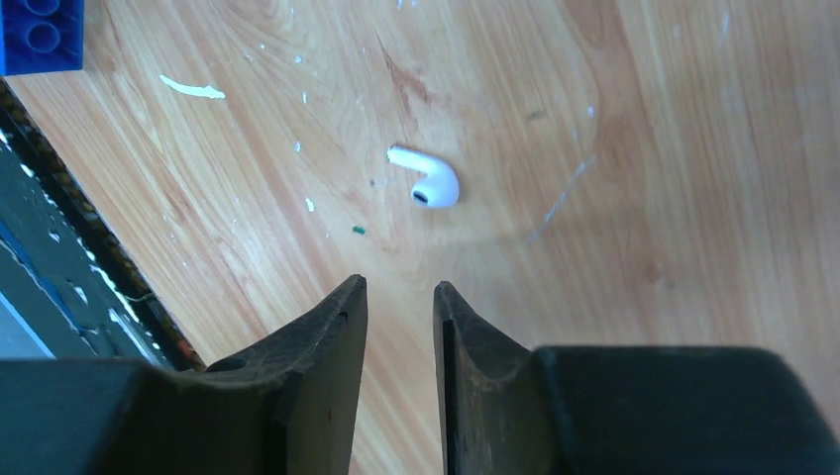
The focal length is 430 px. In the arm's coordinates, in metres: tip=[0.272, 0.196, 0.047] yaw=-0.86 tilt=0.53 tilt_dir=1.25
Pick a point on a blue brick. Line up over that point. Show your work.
Blue brick: at (42, 29)
Going straight down, the gripper lands at: (426, 244)
Gap right in the picture ~ -0.163 m
Gap up in the picture ~ 0.085 m
Picture right, in the arm's axes = (cos(yaw), sin(yaw)) = (cos(-0.86), sin(-0.86)) = (0.652, -0.758)
Picture up, in the arm's axes = (-sin(yaw), cos(yaw)) = (0.758, 0.652)
Move = gap right * picture right + gap up * picture up = -0.163 * (0.652, -0.758) + 0.085 * (0.758, 0.652) = (-0.042, 0.179) m
Target = tip + move = (0.272, 0.196) + (-0.042, 0.179) = (0.230, 0.375) m
Length of the move = sqrt((-0.042)**2 + 0.179**2) = 0.184 m
Lined up to begin with (within 0.02 m)? 0.184 >= 0.02, so no
